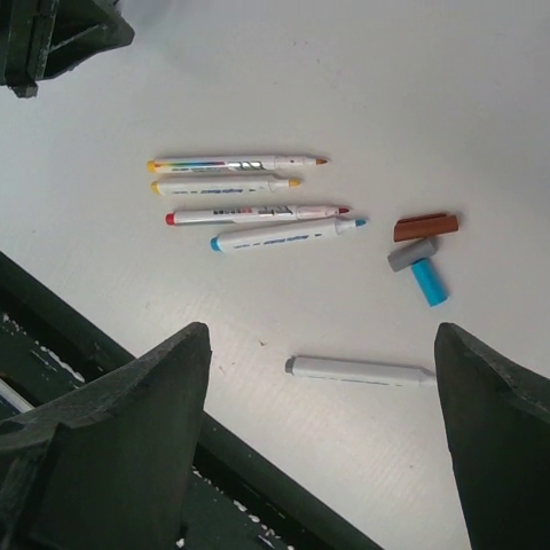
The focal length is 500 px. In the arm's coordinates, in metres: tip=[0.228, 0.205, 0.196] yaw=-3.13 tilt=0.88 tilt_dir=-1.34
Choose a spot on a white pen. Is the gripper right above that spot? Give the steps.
White pen: at (251, 214)
Going straight down, the gripper lands at: (396, 290)
Error right in the picture ≈ -0.100 m
Error up in the picture ≈ 0.052 m
Picture right, in the arm's axes = (cos(yaw), sin(yaw)) = (cos(-3.13), sin(-3.13)) = (-1.000, -0.012)
Picture up, in the arm's axes = (-sin(yaw), cos(yaw)) = (0.012, -1.000)
Move = error right * picture right + error up * picture up = -0.100 * (-1.000, -0.012) + 0.052 * (0.012, -1.000) = (0.101, -0.051) m
Goal = tip + move = (0.228, 0.205) + (0.101, -0.051) = (0.329, 0.154) m
Length of the move = sqrt(0.101^2 + (-0.051)^2) = 0.113 m
Lined up (within 0.02 m)? 0.113 >= 0.02, so no
